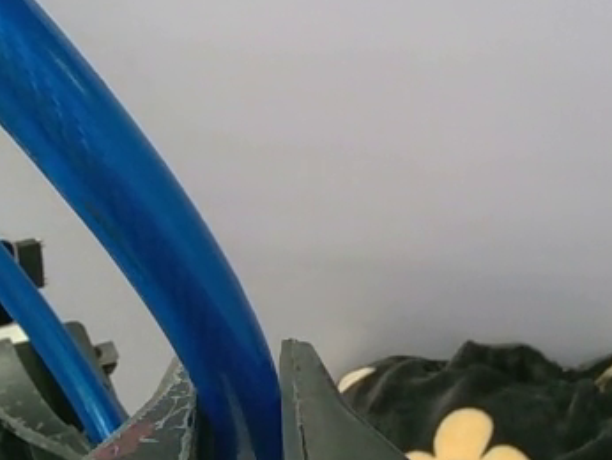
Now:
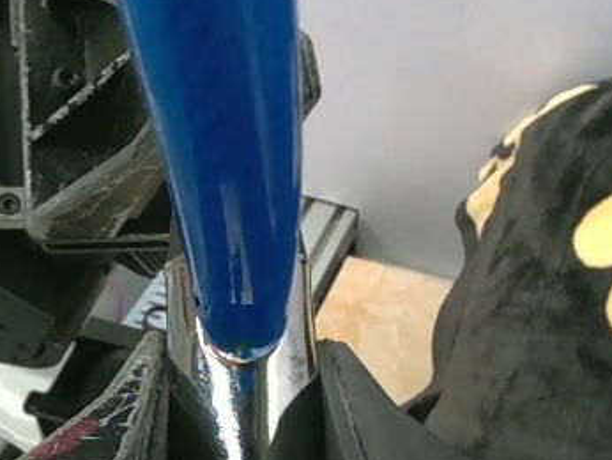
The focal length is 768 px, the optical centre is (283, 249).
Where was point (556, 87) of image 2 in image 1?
[344, 369]
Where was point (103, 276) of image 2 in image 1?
out of view
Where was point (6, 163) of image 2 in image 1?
out of view
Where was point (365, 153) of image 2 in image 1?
hidden
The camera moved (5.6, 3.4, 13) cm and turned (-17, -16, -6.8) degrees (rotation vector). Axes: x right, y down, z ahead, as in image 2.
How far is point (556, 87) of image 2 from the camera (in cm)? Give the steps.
Same point in image 1: (344, 369)
Lens distortion: small
With the camera's turn undone = (344, 369) rotated by (17, 16, 6.8) degrees = (569, 159)
Disparity in y = 159 - 87 = 72 px
Pixels from centre = 159 - 249 = -90 px
Depth = (focal length × move down - pixels from centre × move ahead) / disparity = (768 × 3.4 - (-90) × 13) / 72 = (2611.2 - (-1170)) / 72 = 3781.2 / 72 = 52.5 cm
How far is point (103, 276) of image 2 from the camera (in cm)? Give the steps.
Same point in image 1: out of view, so can't triangulate
Depth by eye ≈ 32.6 cm
